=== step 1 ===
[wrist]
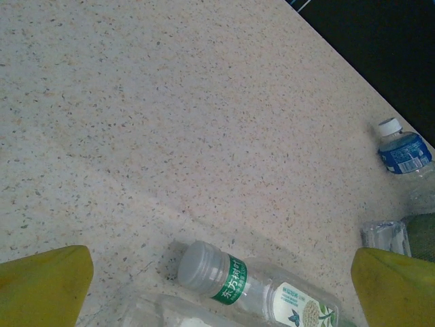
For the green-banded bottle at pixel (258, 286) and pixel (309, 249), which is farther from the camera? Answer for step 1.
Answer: Pixel (309, 249).
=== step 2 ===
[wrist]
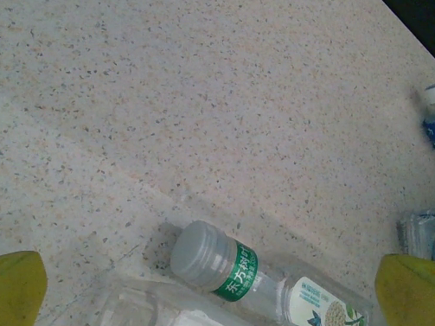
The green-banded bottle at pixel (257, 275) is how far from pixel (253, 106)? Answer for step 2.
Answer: Roughly 15.7 centimetres.
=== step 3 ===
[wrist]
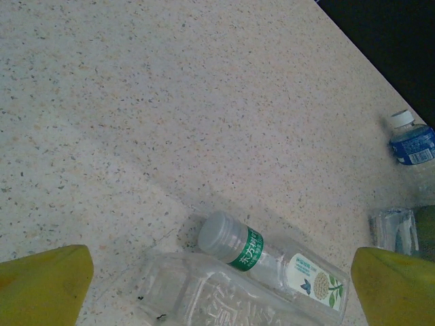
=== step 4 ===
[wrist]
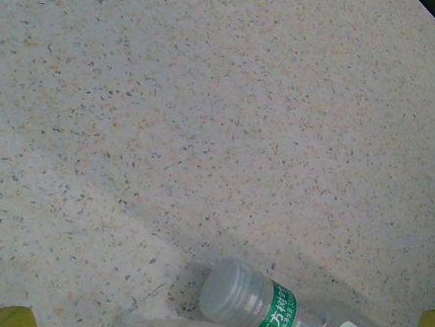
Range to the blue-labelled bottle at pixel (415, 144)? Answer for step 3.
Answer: Roughly 43.7 centimetres.
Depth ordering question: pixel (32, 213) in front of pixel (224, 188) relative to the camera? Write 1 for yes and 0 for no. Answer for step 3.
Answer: 1
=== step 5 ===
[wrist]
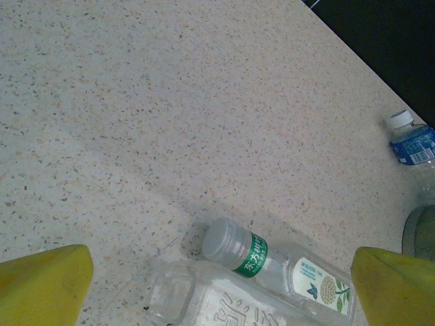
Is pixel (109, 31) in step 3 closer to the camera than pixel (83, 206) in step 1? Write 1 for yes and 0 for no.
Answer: 0
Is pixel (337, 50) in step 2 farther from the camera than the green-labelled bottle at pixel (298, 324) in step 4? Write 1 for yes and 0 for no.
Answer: 1
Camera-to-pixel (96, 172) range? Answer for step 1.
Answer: Roughly 23.2 centimetres.
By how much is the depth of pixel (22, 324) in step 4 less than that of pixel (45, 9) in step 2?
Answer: 14.5 centimetres.
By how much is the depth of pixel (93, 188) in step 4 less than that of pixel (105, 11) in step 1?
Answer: 3.6 centimetres.
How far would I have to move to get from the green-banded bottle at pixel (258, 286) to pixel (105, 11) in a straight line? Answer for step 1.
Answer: Roughly 30.8 centimetres.
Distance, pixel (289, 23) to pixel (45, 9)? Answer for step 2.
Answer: Roughly 25.1 centimetres.
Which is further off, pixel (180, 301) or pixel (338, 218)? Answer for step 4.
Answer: Pixel (338, 218).
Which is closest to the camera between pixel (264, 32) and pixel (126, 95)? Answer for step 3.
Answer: Pixel (126, 95).
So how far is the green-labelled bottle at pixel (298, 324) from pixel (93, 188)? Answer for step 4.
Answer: Roughly 15.1 centimetres.
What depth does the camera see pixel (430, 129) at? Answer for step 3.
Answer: Roughly 43.5 centimetres.
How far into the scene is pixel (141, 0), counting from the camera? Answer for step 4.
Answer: Roughly 29.1 centimetres.
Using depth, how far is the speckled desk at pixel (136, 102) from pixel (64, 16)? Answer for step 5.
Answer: Roughly 10.6 centimetres.
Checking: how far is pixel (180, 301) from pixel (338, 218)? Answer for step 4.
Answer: Roughly 16.1 centimetres.
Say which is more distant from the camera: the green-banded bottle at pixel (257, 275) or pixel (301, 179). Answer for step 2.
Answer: Pixel (301, 179).
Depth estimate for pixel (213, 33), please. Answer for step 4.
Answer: Roughly 31.7 centimetres.
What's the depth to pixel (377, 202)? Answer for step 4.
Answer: Roughly 36.1 centimetres.
